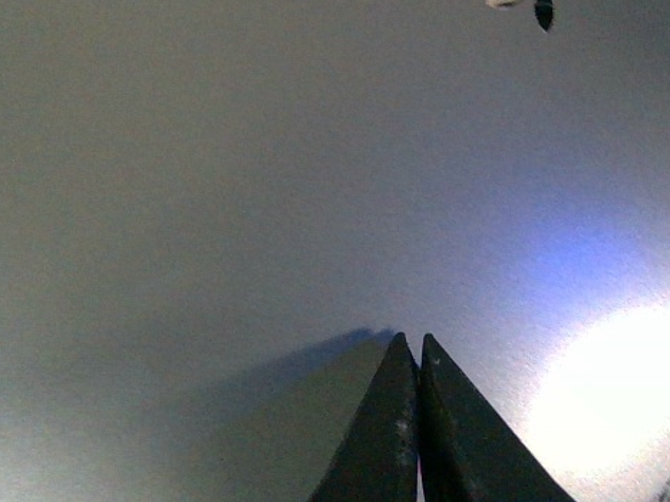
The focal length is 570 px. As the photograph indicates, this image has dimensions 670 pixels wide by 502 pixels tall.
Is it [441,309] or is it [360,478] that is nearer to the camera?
[360,478]

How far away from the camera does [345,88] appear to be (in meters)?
0.105

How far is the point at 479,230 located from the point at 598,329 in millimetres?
32

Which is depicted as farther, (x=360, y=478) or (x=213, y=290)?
(x=213, y=290)

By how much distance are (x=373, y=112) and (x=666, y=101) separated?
66mm

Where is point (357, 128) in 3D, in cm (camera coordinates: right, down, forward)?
(0.4, -2.3, 10.6)

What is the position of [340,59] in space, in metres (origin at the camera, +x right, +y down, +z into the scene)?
(0.001, -0.036, 0.105)

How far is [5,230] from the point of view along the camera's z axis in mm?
93

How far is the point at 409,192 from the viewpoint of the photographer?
107 mm

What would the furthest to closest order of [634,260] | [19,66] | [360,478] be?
[634,260] → [19,66] → [360,478]

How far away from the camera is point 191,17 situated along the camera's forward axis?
0.100m

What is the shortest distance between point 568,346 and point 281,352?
0.056 m

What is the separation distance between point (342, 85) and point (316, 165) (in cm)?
1.6

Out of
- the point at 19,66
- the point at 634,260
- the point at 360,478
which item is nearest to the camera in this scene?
the point at 360,478

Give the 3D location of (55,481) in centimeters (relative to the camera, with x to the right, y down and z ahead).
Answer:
(-4.5, 3.7, 9.3)

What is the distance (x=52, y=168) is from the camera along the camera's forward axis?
9.5 centimetres

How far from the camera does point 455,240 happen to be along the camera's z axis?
0.355ft

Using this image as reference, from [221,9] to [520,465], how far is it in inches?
3.42

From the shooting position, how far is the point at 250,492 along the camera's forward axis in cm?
9.9

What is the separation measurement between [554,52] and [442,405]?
78 mm

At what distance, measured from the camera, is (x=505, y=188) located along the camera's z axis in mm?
110

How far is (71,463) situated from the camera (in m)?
0.094
